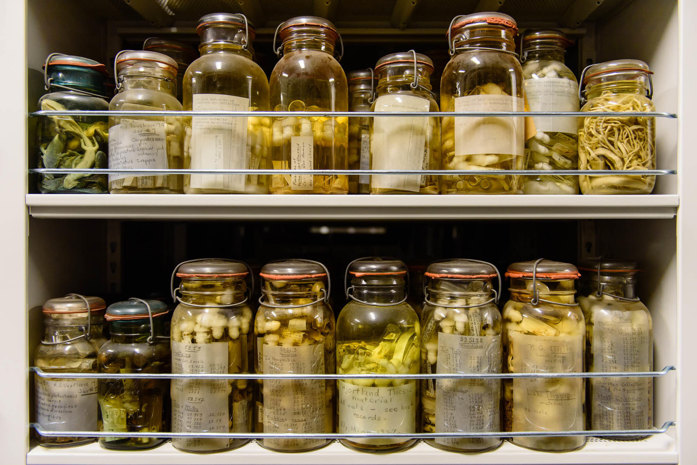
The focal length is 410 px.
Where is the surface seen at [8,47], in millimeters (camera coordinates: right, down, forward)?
(-536, -292, 650)

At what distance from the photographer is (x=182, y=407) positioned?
660mm

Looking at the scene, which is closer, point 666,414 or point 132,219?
point 666,414

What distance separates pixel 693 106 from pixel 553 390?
500 mm

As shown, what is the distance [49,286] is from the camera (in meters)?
0.74

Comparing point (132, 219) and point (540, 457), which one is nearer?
point (540, 457)

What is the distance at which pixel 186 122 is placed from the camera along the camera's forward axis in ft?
2.31

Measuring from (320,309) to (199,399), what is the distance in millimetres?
236

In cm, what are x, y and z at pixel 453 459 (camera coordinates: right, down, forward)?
(17, 36, 65)

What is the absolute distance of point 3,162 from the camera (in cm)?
64

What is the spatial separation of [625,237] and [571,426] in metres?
0.41

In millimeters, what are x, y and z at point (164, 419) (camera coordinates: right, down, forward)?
(-311, 316, 697)

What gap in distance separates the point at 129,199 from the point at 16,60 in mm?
287

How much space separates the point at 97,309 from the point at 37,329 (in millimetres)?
102

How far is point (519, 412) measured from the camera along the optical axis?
67 cm

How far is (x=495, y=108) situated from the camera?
67 centimetres

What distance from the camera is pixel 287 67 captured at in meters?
0.71

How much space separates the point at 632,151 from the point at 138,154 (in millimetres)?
788

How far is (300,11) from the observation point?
907mm

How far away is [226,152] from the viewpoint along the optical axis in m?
0.67
